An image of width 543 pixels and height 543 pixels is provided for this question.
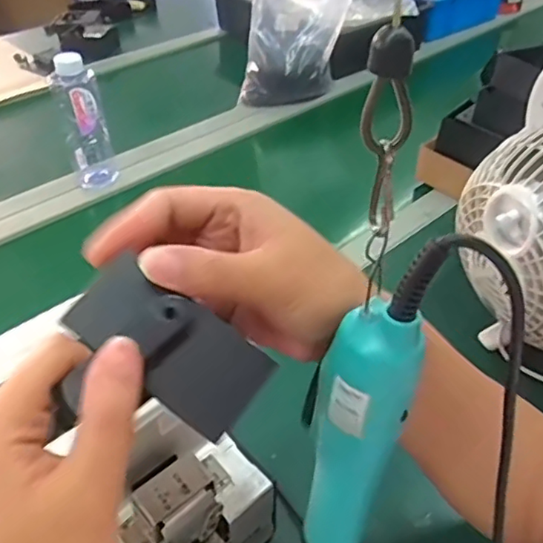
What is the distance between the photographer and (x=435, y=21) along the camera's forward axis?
1175mm

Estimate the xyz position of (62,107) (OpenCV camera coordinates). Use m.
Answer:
(-0.264, -0.209, 0.747)

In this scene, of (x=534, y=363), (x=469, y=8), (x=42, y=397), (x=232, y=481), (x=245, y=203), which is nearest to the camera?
(x=42, y=397)

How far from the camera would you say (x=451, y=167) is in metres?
0.746

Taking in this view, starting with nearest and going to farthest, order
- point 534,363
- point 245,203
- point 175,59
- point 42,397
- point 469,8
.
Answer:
1. point 42,397
2. point 245,203
3. point 534,363
4. point 469,8
5. point 175,59

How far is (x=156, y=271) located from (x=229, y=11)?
1.167m

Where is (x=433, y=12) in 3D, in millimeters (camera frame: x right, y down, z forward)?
(327, -523, 1152)

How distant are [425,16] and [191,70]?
0.568 m

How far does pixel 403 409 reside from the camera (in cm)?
26.5

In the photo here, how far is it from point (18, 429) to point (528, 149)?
17.45 inches

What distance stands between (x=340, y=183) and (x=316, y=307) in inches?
32.72

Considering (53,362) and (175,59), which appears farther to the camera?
(175,59)

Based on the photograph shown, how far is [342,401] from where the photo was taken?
0.839ft

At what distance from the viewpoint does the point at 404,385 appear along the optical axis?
0.258 meters

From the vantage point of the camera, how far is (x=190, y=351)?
238mm

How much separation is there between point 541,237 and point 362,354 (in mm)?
274

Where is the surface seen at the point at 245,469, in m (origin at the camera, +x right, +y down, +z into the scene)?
(-0.017, 0.134, 0.404)

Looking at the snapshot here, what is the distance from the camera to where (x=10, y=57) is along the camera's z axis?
119.7 cm

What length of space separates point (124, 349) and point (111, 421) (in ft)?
0.087

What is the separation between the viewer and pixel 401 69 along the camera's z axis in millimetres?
189

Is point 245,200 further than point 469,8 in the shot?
No

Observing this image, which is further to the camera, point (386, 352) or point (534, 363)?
point (534, 363)

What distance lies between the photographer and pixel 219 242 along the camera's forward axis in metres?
0.280
